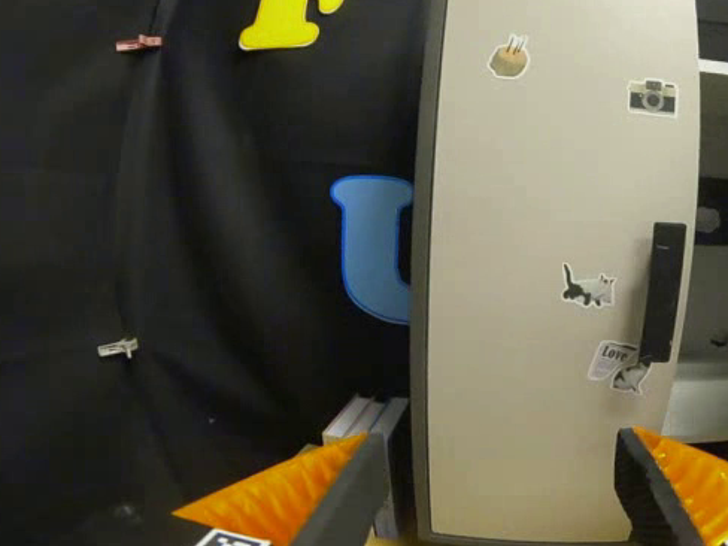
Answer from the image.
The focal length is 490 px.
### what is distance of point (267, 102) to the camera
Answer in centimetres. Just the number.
86.6

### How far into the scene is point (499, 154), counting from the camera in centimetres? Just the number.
40.5

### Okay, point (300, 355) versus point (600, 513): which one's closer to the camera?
point (600, 513)

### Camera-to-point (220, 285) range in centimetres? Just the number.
95.8

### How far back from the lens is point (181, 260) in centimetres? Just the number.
95.5

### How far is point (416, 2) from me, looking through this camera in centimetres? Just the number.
75.9

